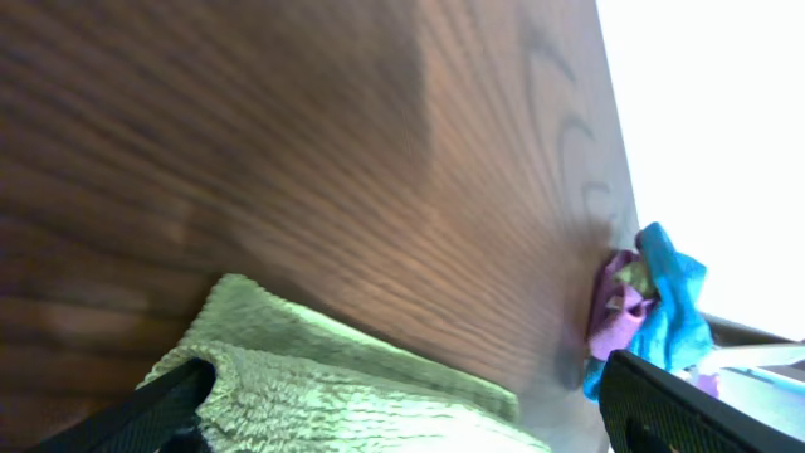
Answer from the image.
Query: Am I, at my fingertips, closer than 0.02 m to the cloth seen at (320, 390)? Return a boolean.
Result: false
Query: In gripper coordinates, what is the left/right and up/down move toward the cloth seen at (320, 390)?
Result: left by 0.025 m / down by 0.027 m
